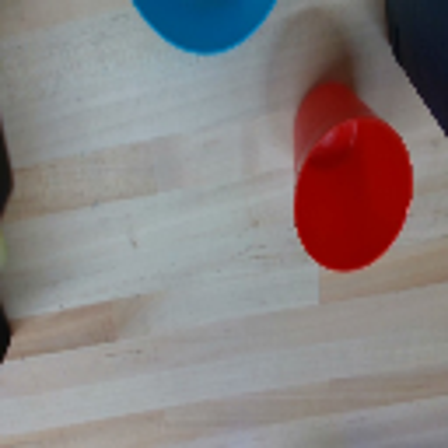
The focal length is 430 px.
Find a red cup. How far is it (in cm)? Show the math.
Pixel: (355, 180)
Edges: (299, 178), (411, 178)
Size in the image = 411 - 299 = 112 px
Real size ~ 8.3 cm
Distance from the camera = focal length * real size / size in the image = 430 * 8.3 / 112 = 31.9 cm
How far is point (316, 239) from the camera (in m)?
0.298
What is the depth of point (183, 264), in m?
0.394
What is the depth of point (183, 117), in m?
0.347
